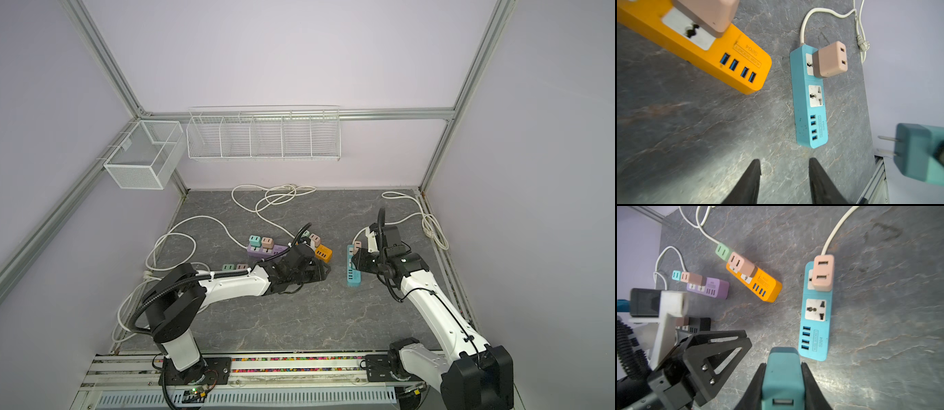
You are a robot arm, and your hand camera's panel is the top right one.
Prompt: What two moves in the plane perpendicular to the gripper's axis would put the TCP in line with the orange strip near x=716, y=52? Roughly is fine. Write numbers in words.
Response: Left: two inches, up: three inches.

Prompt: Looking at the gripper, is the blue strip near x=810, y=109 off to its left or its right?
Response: Right.

